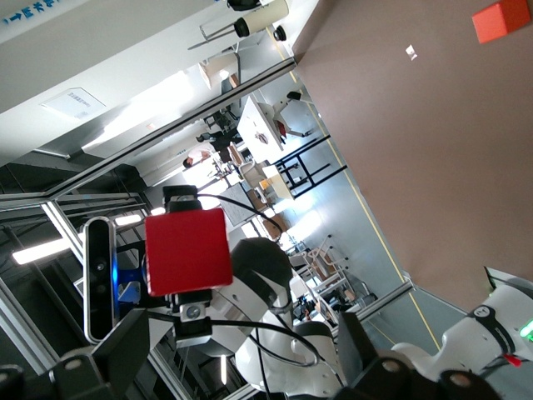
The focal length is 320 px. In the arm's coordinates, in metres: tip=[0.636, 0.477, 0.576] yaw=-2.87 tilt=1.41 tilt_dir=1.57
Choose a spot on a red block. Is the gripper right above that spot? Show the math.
Red block: at (186, 252)
Where the gripper would land: right of the image
Offset right in the image ≈ -0.058 m
Offset up in the image ≈ -0.076 m
Image right, in the arm's axes = (cos(yaw), sin(yaw)) = (cos(-2.87), sin(-2.87)) = (-0.963, -0.268)
Image up, in the arm's axes = (-sin(yaw), cos(yaw)) = (0.268, -0.963)
Move = offset right × image right + offset up × image up = -0.058 × (-0.963, -0.268) + (-0.076) × (0.268, -0.963) = (0.035, 0.089) m
New position = tip + move = (0.636, 0.477) + (0.035, 0.089) = (0.671, 0.566) m
Length of the move = √(0.035² + 0.089²) = 0.096 m
Lined up (within 0.02 m)? 0.096 ≥ 0.02, so no
